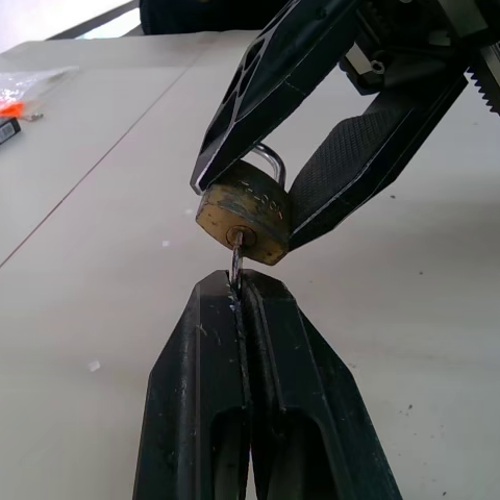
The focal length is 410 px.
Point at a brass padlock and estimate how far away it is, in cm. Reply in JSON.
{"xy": [245, 200], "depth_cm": 10.1}
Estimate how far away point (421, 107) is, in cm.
10.5
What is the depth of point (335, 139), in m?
0.12
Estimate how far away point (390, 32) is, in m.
0.11
